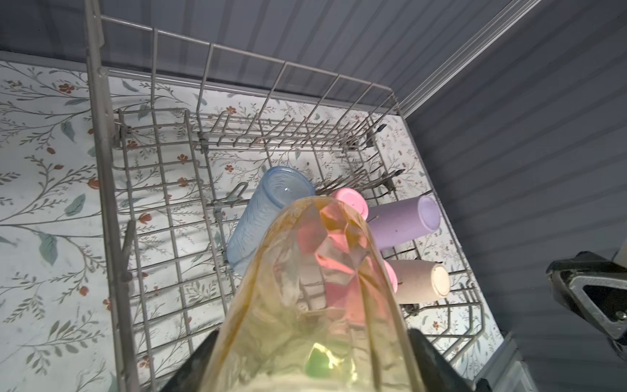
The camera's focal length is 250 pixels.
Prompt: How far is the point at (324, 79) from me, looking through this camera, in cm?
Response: roughly 63.5cm

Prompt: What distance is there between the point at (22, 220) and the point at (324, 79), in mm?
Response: roughly 590mm

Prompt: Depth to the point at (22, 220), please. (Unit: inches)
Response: roughly 11.1in

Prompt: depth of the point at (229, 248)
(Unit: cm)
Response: roughly 33.2cm

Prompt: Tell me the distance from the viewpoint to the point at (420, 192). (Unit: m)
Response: roughly 0.741m

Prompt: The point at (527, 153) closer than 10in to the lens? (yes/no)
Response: no

